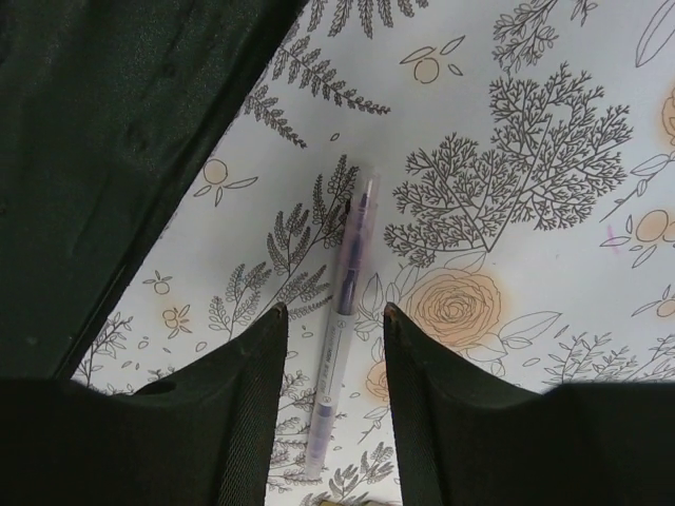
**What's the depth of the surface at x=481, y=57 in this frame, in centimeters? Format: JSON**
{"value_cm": 12.1}

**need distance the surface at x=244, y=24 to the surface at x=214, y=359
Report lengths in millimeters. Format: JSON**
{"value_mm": 91}

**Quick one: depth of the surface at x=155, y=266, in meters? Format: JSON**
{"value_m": 0.152}

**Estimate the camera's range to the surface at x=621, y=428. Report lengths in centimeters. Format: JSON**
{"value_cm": 3.2}

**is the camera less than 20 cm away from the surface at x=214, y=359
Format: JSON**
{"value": true}

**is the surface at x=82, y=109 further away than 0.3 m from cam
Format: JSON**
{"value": false}

